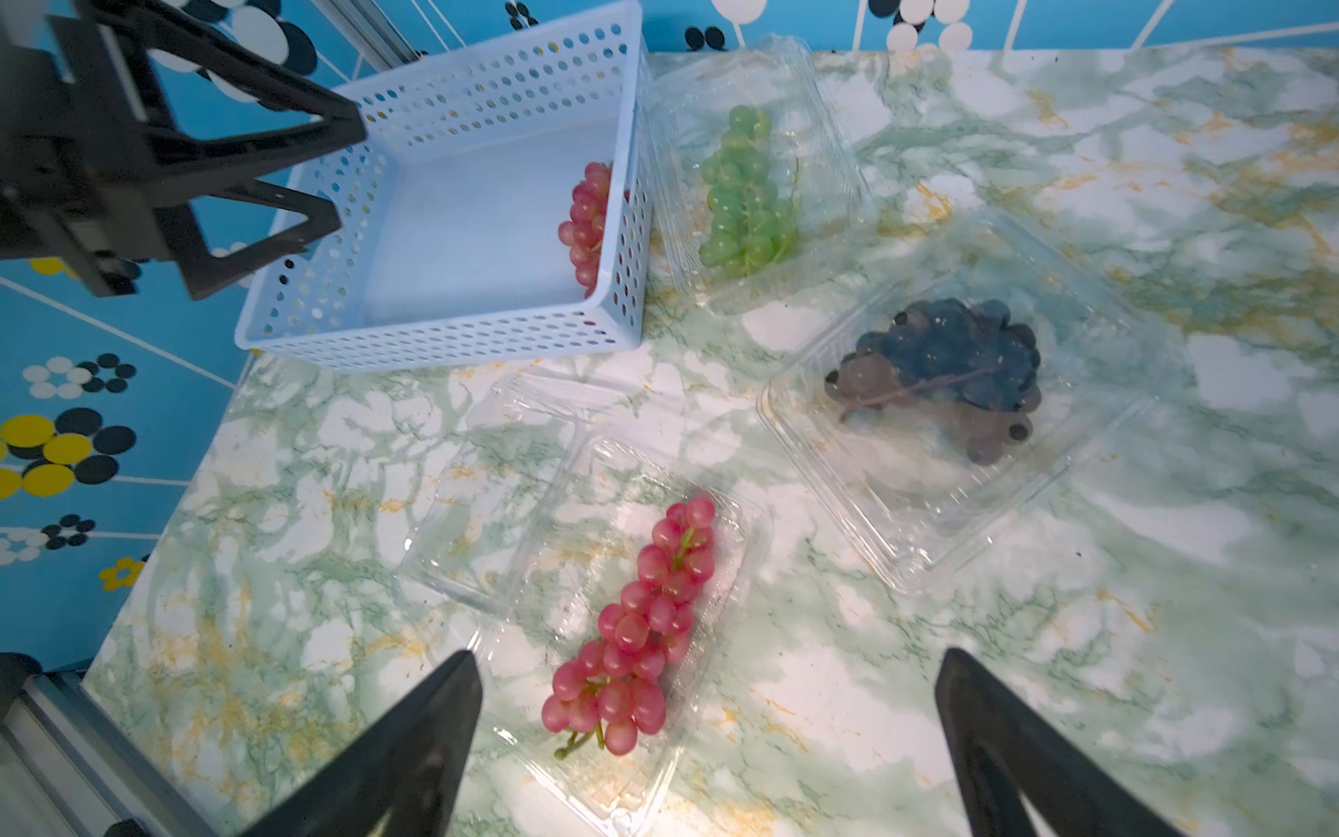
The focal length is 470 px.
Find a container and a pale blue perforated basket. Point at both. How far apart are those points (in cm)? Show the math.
Container: at (741, 114), depth ~ 37.0 cm
Pale blue perforated basket: at (443, 280), depth ~ 44.6 cm
Offset in the image plane ~ 29.5 cm
Depth offset = 44.6 - 37.0 = 7.6 cm
Straight-line distance = sqrt(offset in the image plane**2 + depth offset**2) = sqrt(29.5**2 + 7.6**2) = 30.5 cm
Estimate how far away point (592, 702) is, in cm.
26.5
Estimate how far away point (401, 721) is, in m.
0.079
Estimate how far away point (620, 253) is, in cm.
33.1
